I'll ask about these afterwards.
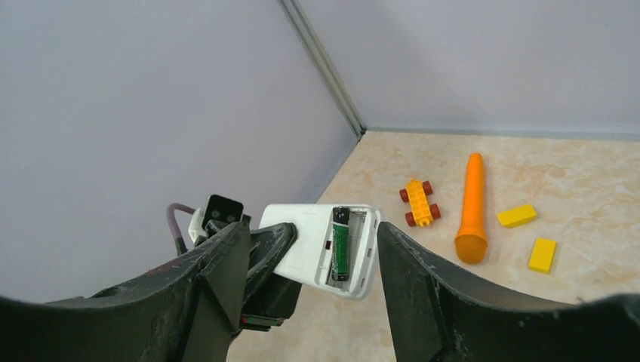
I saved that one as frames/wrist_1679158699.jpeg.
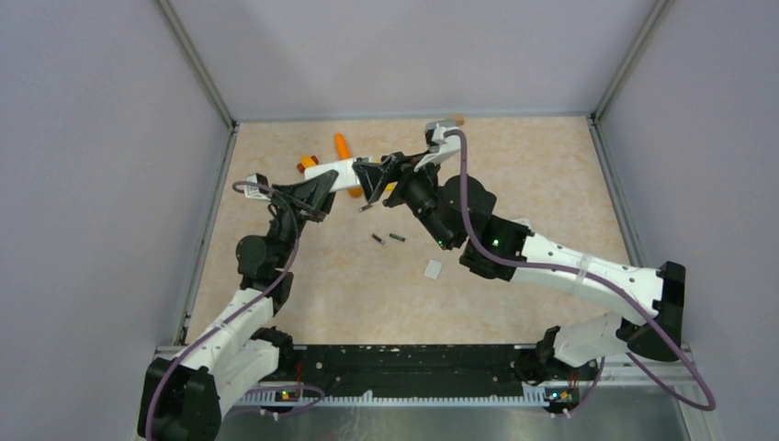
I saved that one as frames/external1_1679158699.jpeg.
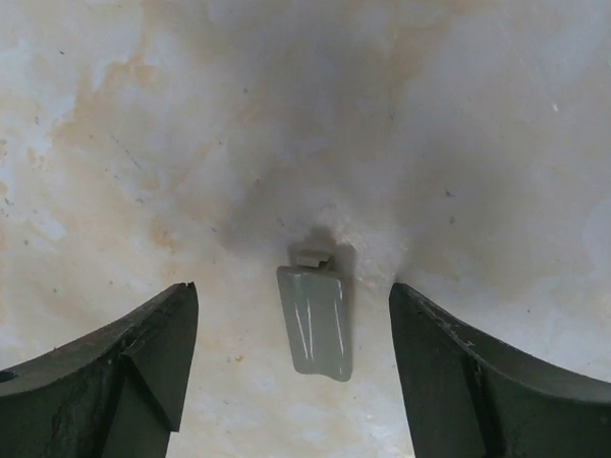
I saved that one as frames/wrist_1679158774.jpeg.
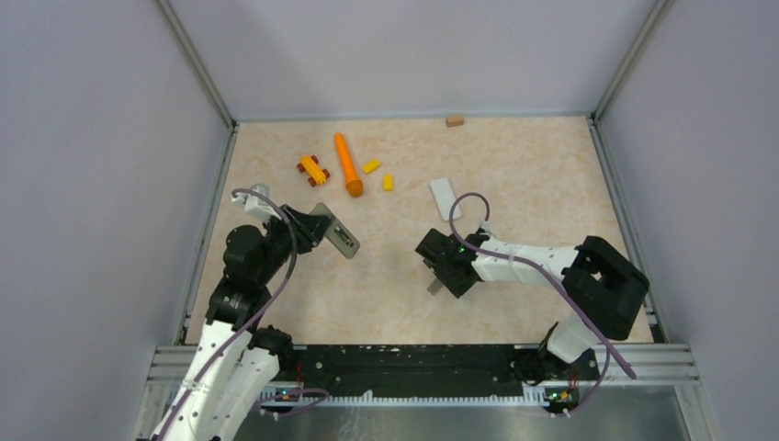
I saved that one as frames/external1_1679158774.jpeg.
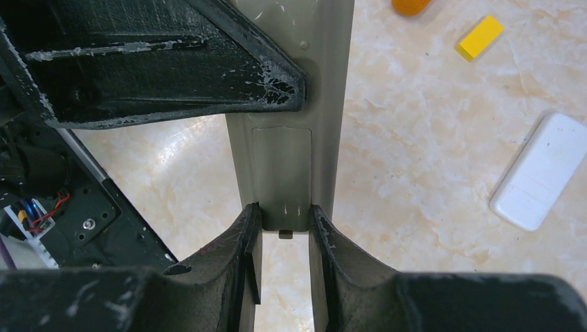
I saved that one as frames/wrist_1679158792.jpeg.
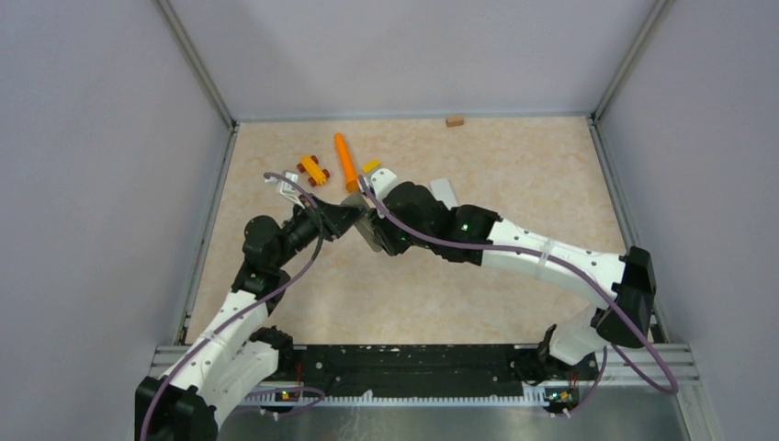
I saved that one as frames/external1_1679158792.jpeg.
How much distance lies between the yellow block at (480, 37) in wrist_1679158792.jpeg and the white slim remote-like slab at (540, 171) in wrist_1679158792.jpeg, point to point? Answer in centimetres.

They're about 17 centimetres apart.

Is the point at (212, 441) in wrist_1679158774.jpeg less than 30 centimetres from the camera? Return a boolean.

true

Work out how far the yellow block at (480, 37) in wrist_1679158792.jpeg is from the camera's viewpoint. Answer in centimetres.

It's 35 centimetres away.

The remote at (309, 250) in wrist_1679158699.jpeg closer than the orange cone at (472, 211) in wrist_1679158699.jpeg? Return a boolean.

true

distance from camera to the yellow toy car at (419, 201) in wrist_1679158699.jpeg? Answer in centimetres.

62 centimetres or so.

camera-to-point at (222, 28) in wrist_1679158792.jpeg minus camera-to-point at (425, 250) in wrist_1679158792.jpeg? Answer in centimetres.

My estimate is -27 centimetres.

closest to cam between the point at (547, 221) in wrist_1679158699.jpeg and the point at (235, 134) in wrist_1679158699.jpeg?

The point at (547, 221) in wrist_1679158699.jpeg is nearer the lens.

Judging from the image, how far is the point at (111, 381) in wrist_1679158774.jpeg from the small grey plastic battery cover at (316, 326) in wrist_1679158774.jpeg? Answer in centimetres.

About 9 centimetres, straight-line.

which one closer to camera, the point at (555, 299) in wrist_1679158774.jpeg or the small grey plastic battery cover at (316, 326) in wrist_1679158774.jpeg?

It looks like the point at (555, 299) in wrist_1679158774.jpeg is nearer.

